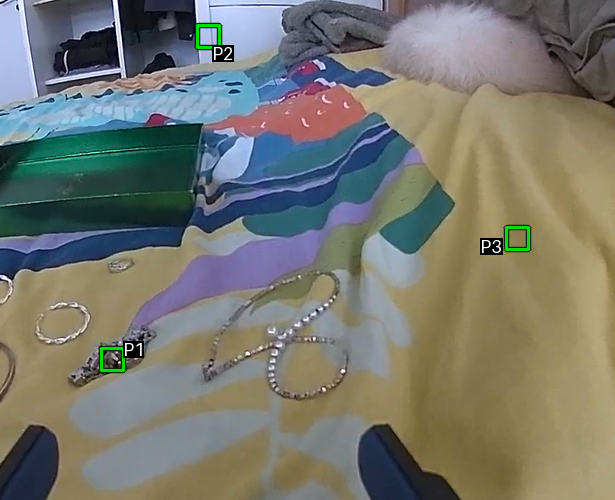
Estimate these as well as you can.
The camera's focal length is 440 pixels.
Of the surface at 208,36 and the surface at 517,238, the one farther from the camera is the surface at 208,36.
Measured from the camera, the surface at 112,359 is 22.9 centimeters away.
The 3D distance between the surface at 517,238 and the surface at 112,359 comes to 23.6 centimeters.
